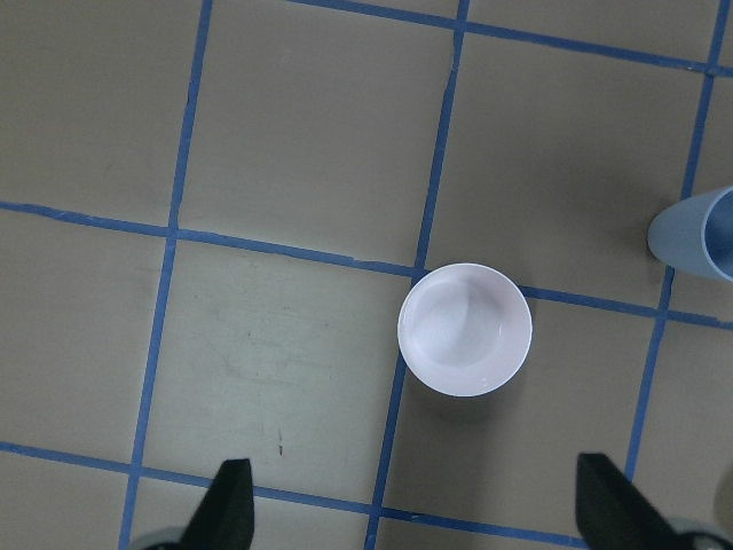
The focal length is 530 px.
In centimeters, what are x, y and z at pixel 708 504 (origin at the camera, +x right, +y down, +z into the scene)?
(33.2, 22.8, 52.0)

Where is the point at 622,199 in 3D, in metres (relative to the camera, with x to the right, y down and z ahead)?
(0.240, -0.071, 0.506)

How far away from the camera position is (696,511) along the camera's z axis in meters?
0.520

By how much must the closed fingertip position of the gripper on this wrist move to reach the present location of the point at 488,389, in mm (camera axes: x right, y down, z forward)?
(95, 46, 323)

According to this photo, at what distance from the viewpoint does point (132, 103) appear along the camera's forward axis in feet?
1.648

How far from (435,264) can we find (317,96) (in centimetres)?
19.4

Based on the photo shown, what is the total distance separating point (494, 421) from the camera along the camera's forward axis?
51.6 centimetres

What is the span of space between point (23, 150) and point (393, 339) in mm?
398

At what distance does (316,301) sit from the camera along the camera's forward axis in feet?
1.676

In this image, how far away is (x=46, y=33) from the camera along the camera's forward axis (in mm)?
499

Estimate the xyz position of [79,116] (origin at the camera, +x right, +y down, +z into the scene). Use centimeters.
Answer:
(-27.8, -15.0, 50.3)

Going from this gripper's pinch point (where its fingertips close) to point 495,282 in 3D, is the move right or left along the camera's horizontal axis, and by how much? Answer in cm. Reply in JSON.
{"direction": "right", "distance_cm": 10.2}

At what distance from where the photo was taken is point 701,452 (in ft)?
1.696

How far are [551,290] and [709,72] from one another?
0.833 ft

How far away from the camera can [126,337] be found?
20.18 inches

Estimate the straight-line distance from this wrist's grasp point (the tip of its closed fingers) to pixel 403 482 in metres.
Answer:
0.387

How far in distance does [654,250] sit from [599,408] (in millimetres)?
160

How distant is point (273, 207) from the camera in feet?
1.663

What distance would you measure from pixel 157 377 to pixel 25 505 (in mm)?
186

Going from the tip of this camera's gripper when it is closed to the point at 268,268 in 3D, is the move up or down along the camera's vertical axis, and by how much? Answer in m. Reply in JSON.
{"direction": "up", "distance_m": 0.064}

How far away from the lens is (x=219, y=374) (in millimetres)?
514

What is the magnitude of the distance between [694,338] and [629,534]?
47.2cm
